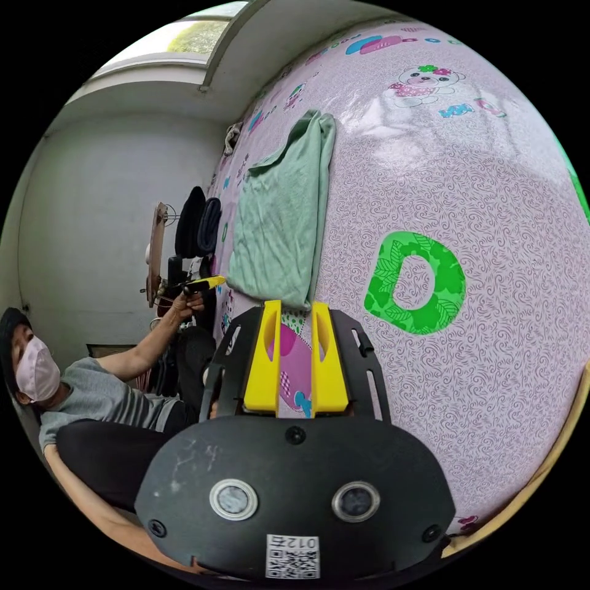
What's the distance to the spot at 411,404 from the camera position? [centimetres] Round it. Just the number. 19
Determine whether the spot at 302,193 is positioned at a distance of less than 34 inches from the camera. Yes
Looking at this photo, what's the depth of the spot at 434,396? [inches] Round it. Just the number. 7
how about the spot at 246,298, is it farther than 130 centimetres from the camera No
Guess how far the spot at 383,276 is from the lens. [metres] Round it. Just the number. 0.24
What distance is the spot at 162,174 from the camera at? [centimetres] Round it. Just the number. 156
